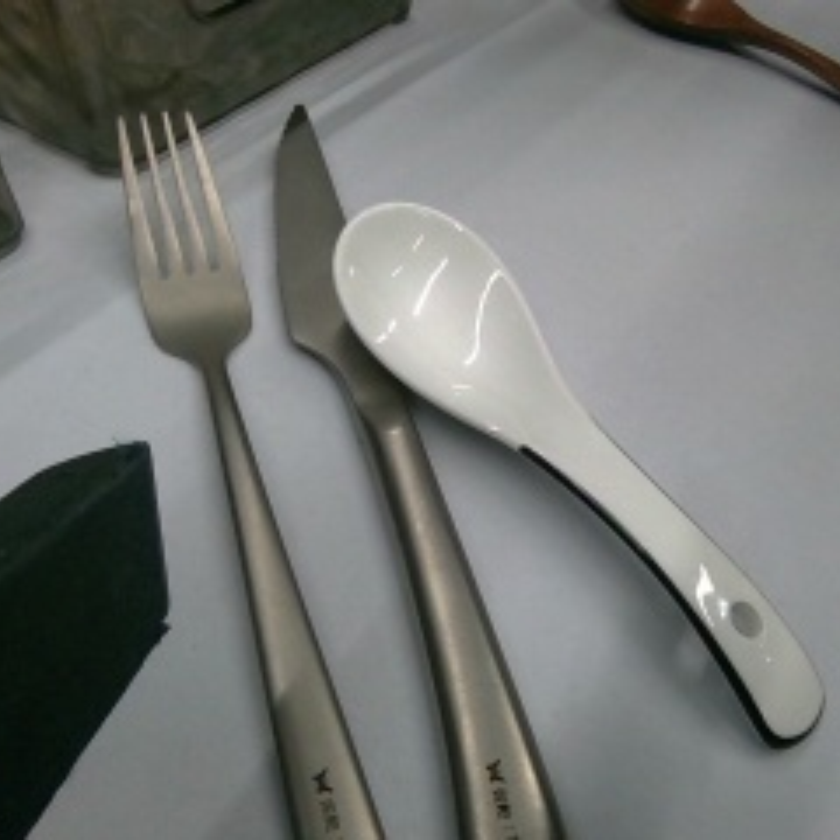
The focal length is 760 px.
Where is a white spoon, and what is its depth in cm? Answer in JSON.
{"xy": [428, 292], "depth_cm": 16.8}
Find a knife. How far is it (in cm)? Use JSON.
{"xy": [505, 799], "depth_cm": 11.4}
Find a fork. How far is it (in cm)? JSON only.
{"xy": [197, 306], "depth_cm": 17.7}
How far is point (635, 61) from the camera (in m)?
0.29
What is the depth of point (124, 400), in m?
0.16
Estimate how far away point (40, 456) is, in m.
0.15
